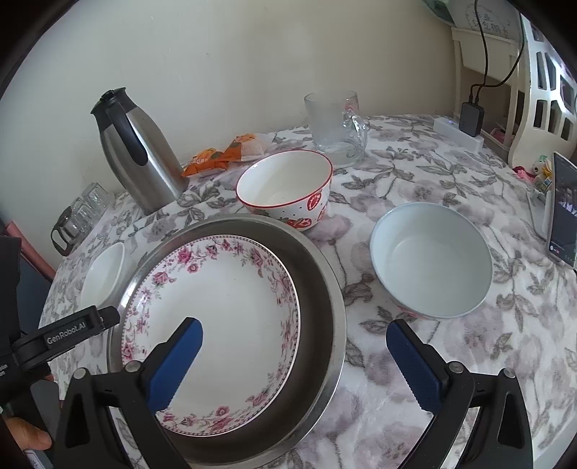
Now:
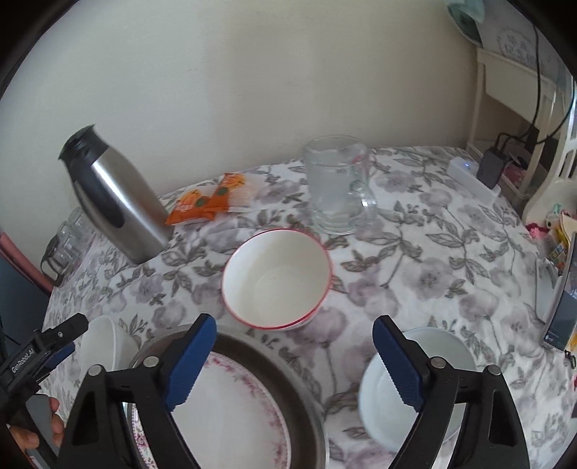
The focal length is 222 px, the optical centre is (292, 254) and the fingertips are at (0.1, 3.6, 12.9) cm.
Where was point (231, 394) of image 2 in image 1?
[240, 280]
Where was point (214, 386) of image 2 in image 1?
[221, 279]
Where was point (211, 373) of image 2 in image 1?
[219, 264]
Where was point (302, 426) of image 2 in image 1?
[315, 300]
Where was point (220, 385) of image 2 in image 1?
[229, 273]
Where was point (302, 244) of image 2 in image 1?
[309, 160]
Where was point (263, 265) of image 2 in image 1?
[274, 187]
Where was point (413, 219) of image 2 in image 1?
[403, 155]
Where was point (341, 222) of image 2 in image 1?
[340, 155]
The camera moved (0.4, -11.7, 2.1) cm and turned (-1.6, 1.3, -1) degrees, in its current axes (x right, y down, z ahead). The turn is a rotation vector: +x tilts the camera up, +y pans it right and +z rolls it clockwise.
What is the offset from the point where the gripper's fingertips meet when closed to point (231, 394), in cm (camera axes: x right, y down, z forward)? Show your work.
Match in image 1: (240, 280)
Lens distortion: too large to triangulate
Depth ~ 18.2 cm
Right of the camera ~ -6.0 cm
Down from the camera ~ 13.8 cm
From the fingertips = (right, down, depth) - fingertips = (-6.0, 13.8, 18.2) - (0.1, 3.6, 12.9) = (-6.1, 10.2, 5.3) cm
Between the fingers? no
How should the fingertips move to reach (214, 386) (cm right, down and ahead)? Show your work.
Match in image 1: (221, 279)
Lens distortion: too large to triangulate
Depth ~ 18.8 cm
Right of the camera ~ -8.0 cm
Down from the camera ~ 13.5 cm
From the fingertips = (right, down, depth) - fingertips = (-8.0, 13.5, 18.8) - (0.1, 3.6, 12.9) = (-8.1, 9.9, 5.9) cm
Between the fingers? no
